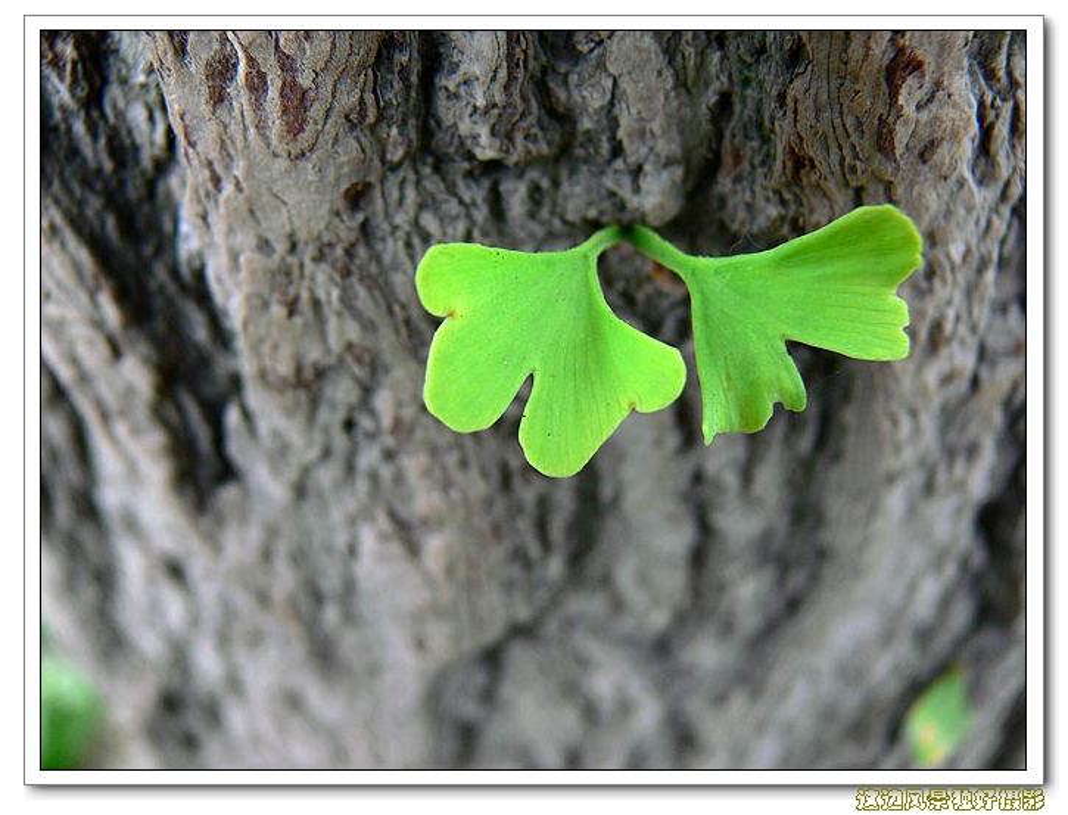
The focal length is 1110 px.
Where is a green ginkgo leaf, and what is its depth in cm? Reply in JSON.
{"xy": [793, 307], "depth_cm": 16.4}
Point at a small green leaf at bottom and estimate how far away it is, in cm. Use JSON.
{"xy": [939, 719], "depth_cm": 25.5}
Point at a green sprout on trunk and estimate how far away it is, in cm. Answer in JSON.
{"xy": [637, 366], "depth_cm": 15.9}
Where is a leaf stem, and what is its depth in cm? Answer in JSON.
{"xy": [656, 248], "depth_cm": 17.6}
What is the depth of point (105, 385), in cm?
20.5
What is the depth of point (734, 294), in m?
0.164
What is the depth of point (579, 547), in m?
0.230
